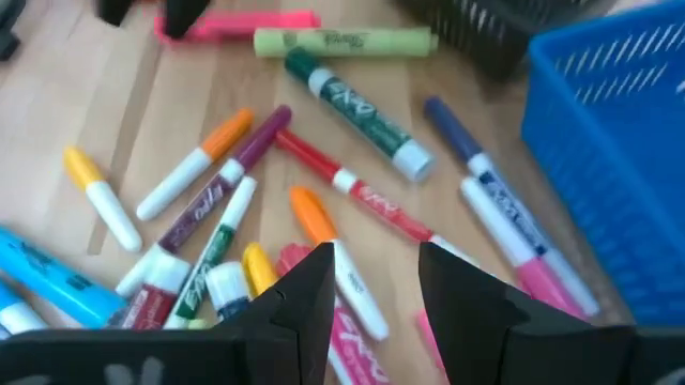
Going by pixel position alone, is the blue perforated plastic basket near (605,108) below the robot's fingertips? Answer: No.
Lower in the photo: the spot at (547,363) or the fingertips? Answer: In the photo, the spot at (547,363) appears lower than the fingertips.
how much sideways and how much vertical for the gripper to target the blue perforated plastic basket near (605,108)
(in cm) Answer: Roughly 13.9 centimetres to the right and 3.3 centimetres up.
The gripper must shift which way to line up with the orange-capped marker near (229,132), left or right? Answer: Left, that's it.
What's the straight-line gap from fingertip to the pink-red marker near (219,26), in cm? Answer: I'd put it at 21.8 centimetres.
